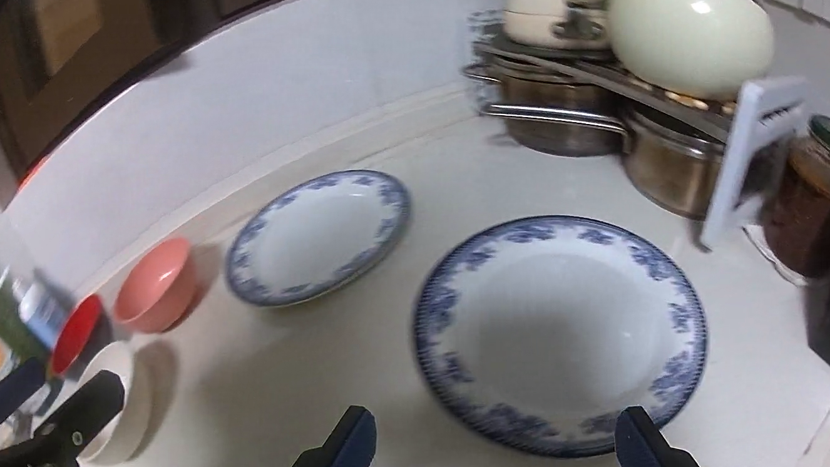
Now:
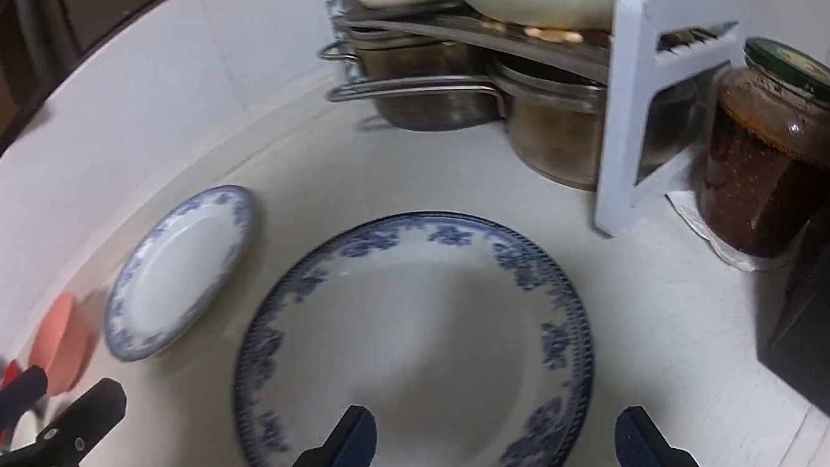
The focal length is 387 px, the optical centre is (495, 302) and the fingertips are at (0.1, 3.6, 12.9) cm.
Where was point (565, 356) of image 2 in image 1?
[688, 325]
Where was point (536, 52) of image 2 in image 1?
[673, 110]
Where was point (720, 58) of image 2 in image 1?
[789, 127]
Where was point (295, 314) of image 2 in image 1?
[469, 279]
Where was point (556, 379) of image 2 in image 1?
[682, 340]
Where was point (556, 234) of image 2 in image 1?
[670, 246]
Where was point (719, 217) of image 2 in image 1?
[782, 246]
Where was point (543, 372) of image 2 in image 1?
[672, 335]
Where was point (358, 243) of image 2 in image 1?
[520, 232]
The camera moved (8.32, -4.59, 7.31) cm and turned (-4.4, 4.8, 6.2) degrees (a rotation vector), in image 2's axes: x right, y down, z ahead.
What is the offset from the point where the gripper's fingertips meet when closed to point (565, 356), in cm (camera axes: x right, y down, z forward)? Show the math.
Match in image 1: (688, 325)
Lens distortion: too large to triangulate
Estimated depth ~ 19.9 cm
Right of the camera = (x - centre x) * depth / focal length = (565 - 495) * 19.9 / 387 = 3.6 cm
Down from the camera = (y - centre y) * depth / focal length = (356 - 302) * 19.9 / 387 = 2.8 cm
From the fingertips = (right, down, depth) - fingertips = (3.6, 2.8, 19.9) - (0.1, 3.6, 12.9) = (3.5, -0.8, 7.0) cm
Would the fingertips close on that exact spot? no
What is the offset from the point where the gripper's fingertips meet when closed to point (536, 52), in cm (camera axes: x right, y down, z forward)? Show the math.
Match in image 1: (673, 110)
Lens distortion: too large to triangulate
Estimated depth ~ 18.3 cm
Right of the camera ~ 2.3 cm
Down from the camera ~ -14.0 cm
From the fingertips = (right, down, depth) - fingertips = (2.3, -14.0, 18.3) - (0.1, 3.6, 12.9) = (2.2, -17.6, 5.4) cm
Would the fingertips close on that exact spot? no
